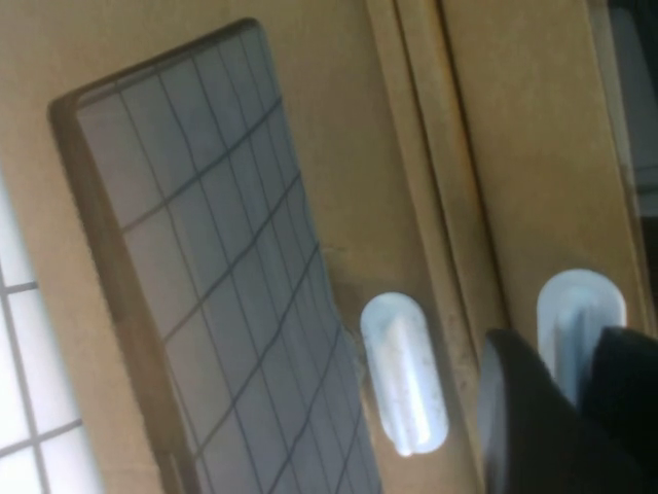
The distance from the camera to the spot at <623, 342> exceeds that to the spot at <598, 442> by 3 centimetres.
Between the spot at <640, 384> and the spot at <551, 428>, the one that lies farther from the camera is the spot at <640, 384>.
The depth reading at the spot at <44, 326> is 21 centimetres.
